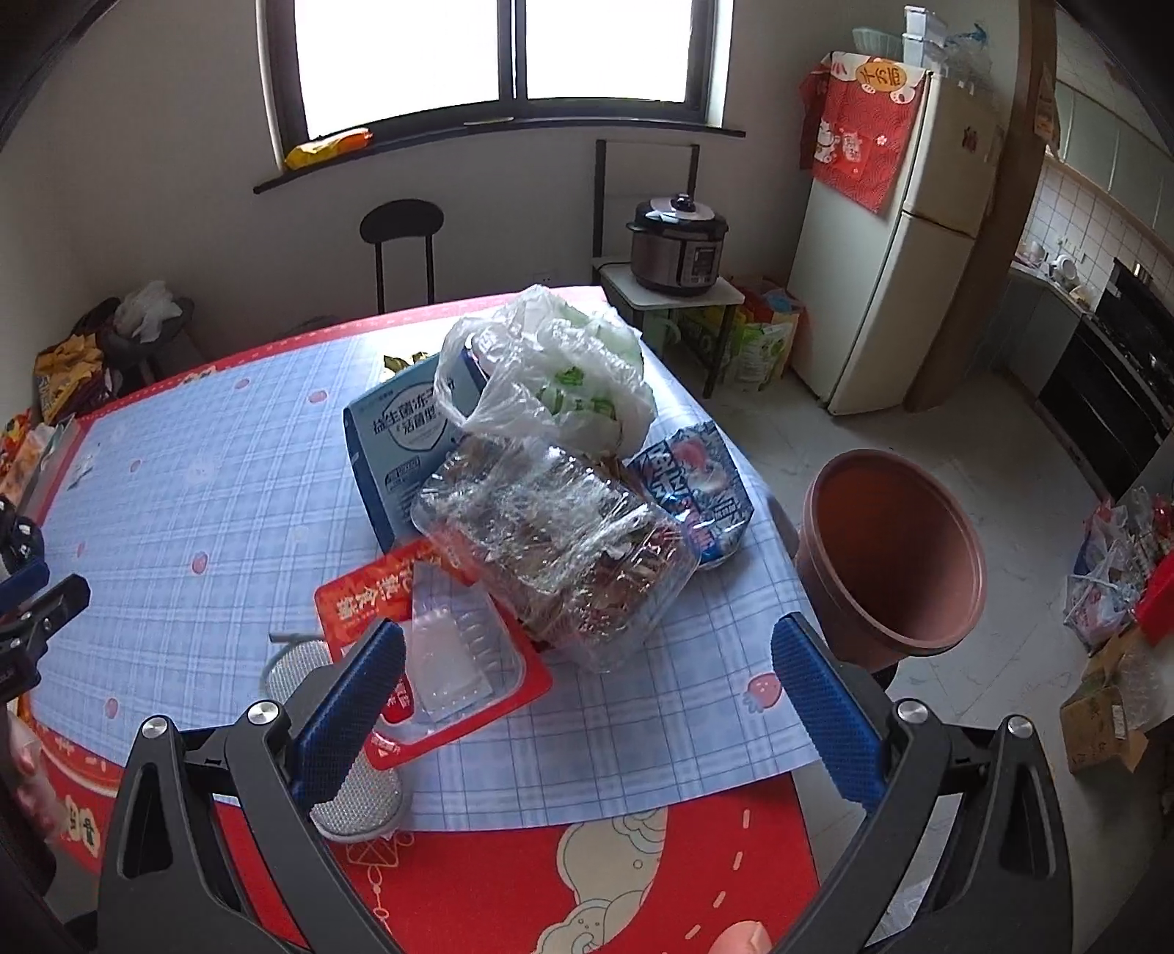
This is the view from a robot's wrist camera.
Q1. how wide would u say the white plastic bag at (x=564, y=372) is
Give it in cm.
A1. 17 cm.

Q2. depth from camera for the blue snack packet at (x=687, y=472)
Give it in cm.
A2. 36 cm.

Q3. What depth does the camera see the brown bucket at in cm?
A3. 53 cm.

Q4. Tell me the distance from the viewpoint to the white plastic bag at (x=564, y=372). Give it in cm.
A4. 33 cm.

